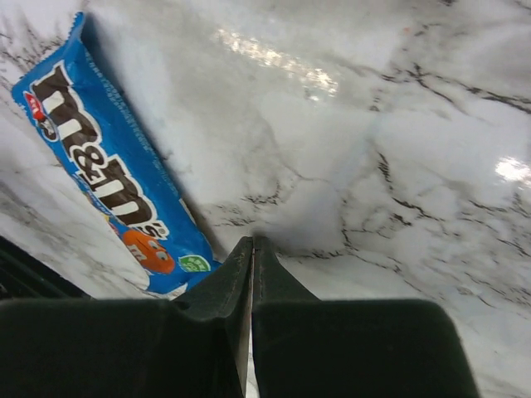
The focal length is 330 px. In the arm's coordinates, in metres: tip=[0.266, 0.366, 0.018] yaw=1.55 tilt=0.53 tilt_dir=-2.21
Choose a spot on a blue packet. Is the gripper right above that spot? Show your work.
Blue packet: at (80, 115)
Spot straight below the gripper: (257, 239)
Error right in the picture ≈ -0.065 m
Error up in the picture ≈ 0.057 m
Picture right, in the arm's axes = (cos(yaw), sin(yaw)) = (cos(1.55), sin(1.55)) = (0.021, 1.000)
Picture up, in the arm's axes = (-sin(yaw), cos(yaw)) = (-1.000, 0.021)
Move = error right · picture right + error up · picture up = -0.065 · (0.021, 1.000) + 0.057 · (-1.000, 0.021) = (-0.058, -0.064) m
New position = tip + move = (0.266, 0.366) + (-0.058, -0.064) = (0.208, 0.302) m
Length of the move = √((-0.058)² + (-0.064)²) = 0.086 m
Lined up (within 0.02 m)? 0.086 ≥ 0.02, so no
